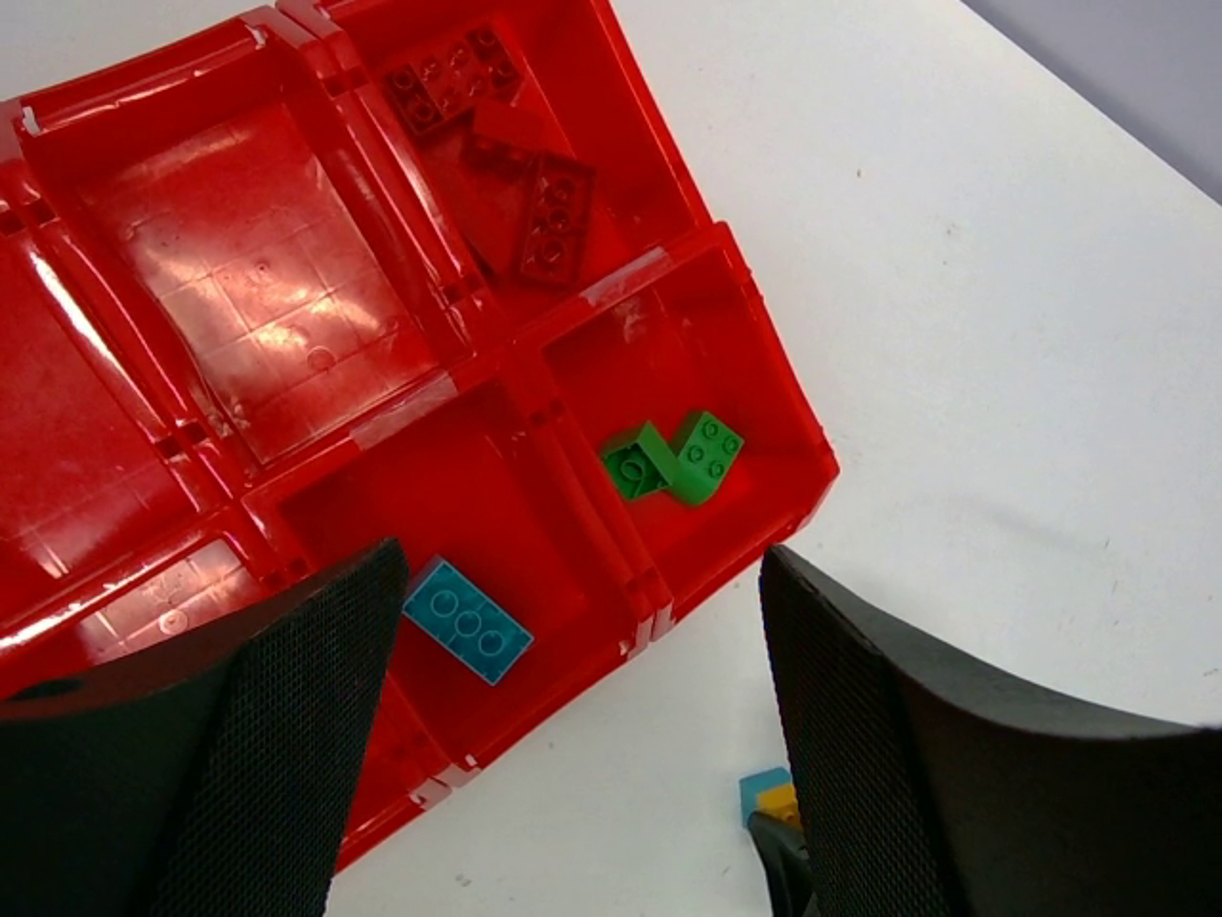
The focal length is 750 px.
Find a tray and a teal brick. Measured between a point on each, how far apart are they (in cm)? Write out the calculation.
Tray: at (210, 211), depth ≈ 33.7 cm
Teal brick: at (468, 621), depth ≈ 36.7 cm
Gap in the image plane ≈ 22.3 cm
Depth gap = 36.7 - 33.7 = 3.0 cm
Distance = √(gap in the image plane² + depth gap²) = √(22.3² + 3.0²) = 22.5 cm
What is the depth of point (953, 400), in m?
0.506
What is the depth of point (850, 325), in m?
0.472
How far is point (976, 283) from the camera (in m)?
0.508
